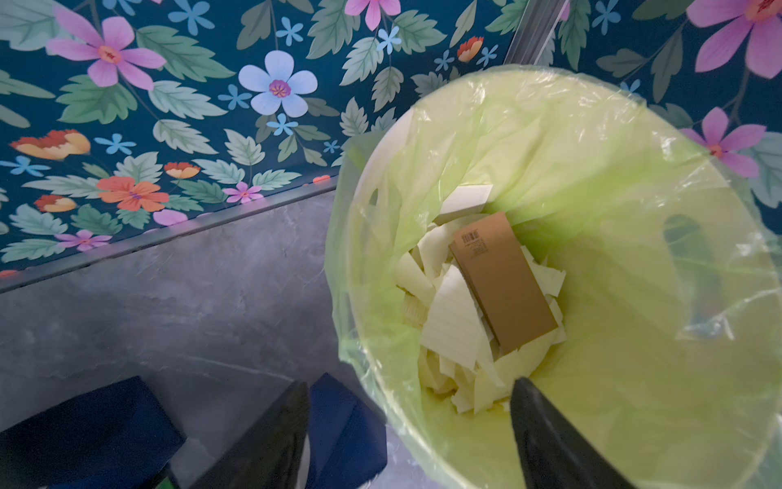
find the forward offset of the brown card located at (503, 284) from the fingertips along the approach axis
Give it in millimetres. 194 mm
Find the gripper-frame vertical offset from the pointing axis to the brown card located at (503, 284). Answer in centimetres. down: 9.4 cm
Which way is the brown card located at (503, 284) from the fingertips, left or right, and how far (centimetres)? right: 11.0 cm
